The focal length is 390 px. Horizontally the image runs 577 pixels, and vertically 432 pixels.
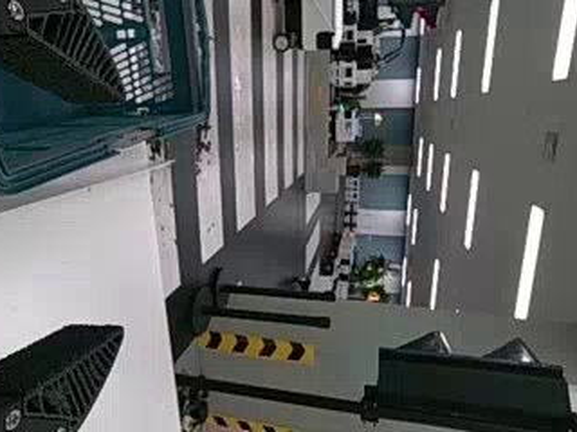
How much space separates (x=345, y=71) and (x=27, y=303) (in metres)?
9.04

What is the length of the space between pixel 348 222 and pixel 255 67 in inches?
424.46

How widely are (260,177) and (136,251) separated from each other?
3391mm

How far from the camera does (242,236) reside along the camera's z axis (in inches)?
138.16

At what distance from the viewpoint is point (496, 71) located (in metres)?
5.34

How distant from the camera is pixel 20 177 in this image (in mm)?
200

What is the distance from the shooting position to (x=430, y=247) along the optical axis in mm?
9505

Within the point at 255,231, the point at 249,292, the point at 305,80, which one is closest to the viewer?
the point at 249,292

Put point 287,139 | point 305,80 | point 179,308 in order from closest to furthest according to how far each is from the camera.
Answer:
point 179,308
point 287,139
point 305,80

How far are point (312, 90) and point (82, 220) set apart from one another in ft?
21.66

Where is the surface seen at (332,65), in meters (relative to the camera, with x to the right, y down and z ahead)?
(0.958, -3.307, 8.592)

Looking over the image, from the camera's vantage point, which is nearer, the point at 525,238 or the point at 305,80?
the point at 525,238

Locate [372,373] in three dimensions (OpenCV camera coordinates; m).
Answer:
(0.518, 0.983, 2.456)

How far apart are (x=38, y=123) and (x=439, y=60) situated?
1065.6 centimetres

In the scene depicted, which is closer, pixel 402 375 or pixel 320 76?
pixel 402 375

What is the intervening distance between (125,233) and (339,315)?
263.4cm

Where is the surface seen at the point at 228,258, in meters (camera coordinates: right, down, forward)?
(-0.497, 0.346, 3.186)

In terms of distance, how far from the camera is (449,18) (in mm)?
8579

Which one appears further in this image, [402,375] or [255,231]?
[255,231]

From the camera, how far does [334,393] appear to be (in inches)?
99.95

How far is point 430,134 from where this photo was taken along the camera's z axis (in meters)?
10.53

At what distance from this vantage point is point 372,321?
2.93m

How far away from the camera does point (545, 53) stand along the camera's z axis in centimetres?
385.0
